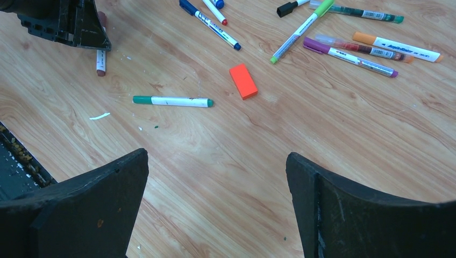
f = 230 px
lateral offset of the orange-red block from the gripper fingers? I need it in centimetres. No need to be exact.
3 centimetres right.
From the wrist camera view, how far is the dark green pen from the fingertips? I need it in centimetres. No need to be exact.
36 centimetres.
Give the along-axis distance from the fingertip plane to the purple cap seen at [322, 48]. I need it in centimetres. No need to be exact.
23 centimetres.
Along the gripper's pointing direction, would the orange-red block lie beyond a 40 centimetres advance?
No.
Which way to the purple cap seen at [322, 48] from the tool tip, left or right?
Right.
